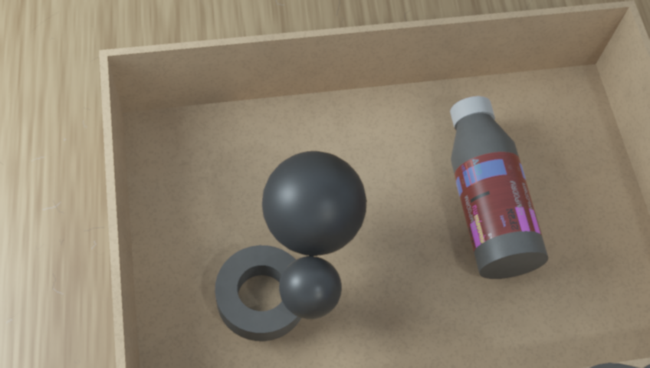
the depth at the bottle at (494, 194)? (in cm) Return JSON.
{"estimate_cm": 58.2}

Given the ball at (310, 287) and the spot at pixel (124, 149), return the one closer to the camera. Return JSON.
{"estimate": "ball at (310, 287)"}

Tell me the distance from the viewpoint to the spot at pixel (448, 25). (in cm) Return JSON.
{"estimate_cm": 61.3}

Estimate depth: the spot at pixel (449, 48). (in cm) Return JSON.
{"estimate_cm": 63.9}

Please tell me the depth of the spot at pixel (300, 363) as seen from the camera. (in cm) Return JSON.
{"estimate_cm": 56.9}

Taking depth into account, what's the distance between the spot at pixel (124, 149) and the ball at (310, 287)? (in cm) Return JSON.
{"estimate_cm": 18.7}

